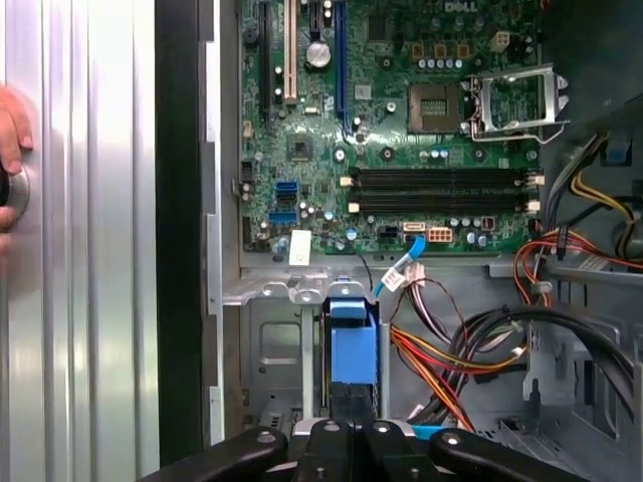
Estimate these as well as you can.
Which of these two is further from the camera: the point at (132, 324), the point at (362, 307)?
The point at (132, 324) lies farther out.
I'm trying to figure out if the point at (503, 199) or the point at (157, 213) is closer to the camera. Which?
The point at (157, 213) is closer.
What's the z-distance of the point at (175, 393) from the camera?
17.1 cm, roughly.
From this vantage point, how far off is the point at (137, 161)?
The point at (137, 161) sits about 34.3 cm away.
What's the range from the camera to the point at (75, 162)?
Maybe 34.3 cm.
